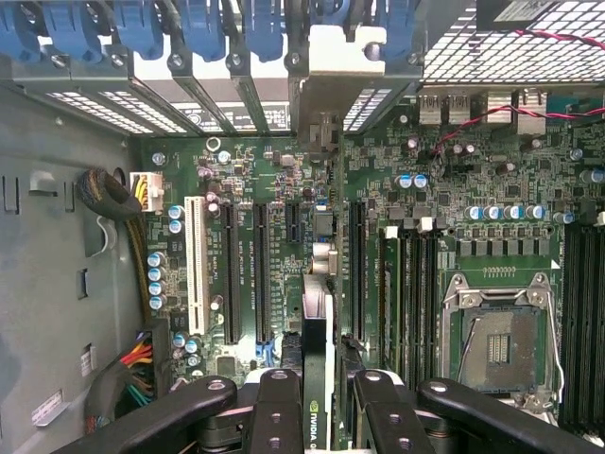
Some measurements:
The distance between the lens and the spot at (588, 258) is 24.3 cm.
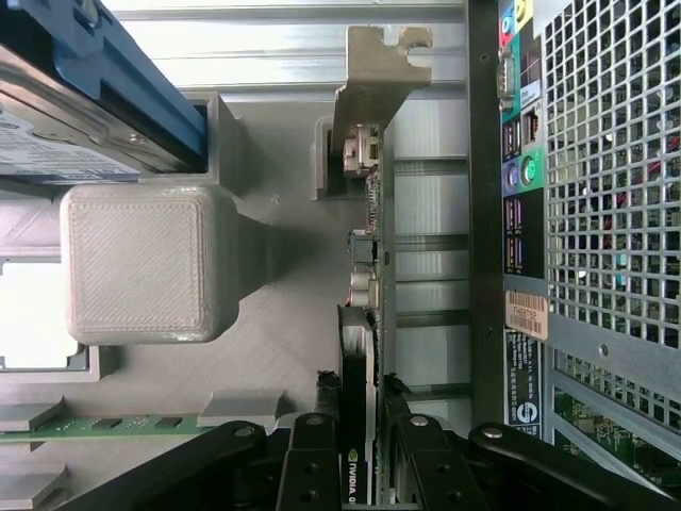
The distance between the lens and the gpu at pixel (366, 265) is 14.8 cm.
